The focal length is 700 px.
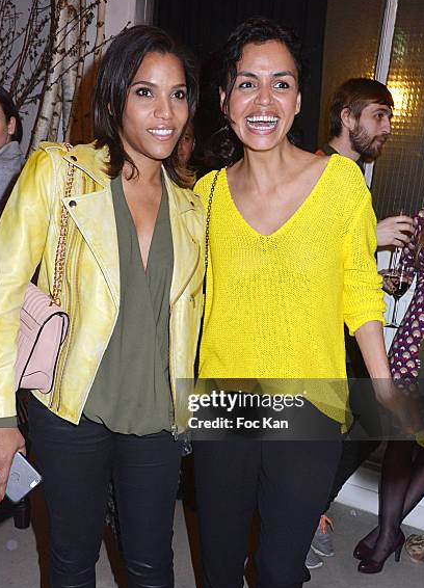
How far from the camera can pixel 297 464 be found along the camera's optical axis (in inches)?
64.5

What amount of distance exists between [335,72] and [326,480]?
2.12 m

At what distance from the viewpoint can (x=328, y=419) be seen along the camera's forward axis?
1668mm

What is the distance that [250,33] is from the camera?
1.61 metres

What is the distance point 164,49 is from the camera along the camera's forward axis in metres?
1.52

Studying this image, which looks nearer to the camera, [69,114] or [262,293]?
[262,293]

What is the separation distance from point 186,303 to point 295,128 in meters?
0.60

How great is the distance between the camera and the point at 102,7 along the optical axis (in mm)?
3865

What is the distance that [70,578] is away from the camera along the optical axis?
164 cm

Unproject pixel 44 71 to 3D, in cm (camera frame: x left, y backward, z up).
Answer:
(100, -418, 132)

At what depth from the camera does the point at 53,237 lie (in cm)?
149

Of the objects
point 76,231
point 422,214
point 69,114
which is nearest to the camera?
point 76,231

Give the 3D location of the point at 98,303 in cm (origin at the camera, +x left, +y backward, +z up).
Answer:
(24, -149, -2)

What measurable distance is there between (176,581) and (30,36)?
3146 mm

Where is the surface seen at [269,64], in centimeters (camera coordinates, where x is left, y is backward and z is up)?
(-13, -159, 52)

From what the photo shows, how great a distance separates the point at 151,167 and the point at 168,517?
0.84 m

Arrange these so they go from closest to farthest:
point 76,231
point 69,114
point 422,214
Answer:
point 76,231 < point 422,214 < point 69,114

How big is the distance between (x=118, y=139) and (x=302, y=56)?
48 cm

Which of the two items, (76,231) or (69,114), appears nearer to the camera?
(76,231)

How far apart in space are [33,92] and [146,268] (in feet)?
9.98

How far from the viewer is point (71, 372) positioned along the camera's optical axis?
59.6 inches

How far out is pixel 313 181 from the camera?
1629 mm

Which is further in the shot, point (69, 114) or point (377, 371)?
point (69, 114)
